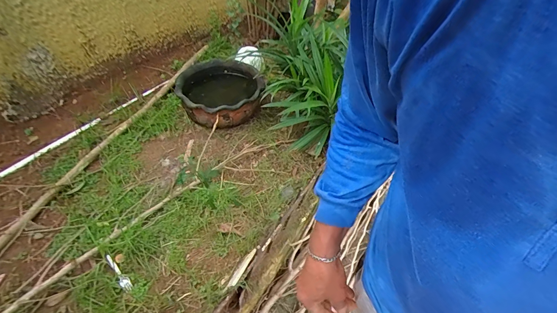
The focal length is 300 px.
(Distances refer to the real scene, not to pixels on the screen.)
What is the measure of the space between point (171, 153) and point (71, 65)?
0.913 metres

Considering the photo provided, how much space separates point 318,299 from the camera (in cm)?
46.9

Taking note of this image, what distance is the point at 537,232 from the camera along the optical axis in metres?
0.174

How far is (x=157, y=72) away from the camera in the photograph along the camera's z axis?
1997mm

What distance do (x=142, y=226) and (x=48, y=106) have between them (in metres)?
1.103

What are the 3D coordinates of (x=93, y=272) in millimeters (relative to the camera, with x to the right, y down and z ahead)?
(-586, 369, 963)

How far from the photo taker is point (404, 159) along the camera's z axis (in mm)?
278

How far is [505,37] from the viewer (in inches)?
6.29

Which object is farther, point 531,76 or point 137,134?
point 137,134

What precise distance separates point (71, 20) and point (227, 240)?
1.596 m

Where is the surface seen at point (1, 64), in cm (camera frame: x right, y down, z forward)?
(-133.3, -44.1, 146.0)

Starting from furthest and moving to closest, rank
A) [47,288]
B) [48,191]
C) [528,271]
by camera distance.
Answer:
[48,191] → [47,288] → [528,271]

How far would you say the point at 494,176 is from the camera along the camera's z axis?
0.186m

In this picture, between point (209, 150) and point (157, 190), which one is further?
point (209, 150)

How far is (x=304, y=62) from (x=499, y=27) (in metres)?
1.053

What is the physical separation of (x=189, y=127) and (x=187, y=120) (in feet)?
0.155

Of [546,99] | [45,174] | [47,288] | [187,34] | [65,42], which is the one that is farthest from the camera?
[187,34]

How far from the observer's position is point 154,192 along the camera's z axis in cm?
119.2

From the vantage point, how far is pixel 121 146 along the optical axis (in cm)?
140.7

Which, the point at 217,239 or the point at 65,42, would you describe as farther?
the point at 65,42

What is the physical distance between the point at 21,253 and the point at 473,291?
129.8 centimetres

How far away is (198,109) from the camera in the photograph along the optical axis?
139.5 centimetres

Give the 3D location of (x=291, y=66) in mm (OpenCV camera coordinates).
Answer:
(53, -380, 1281)
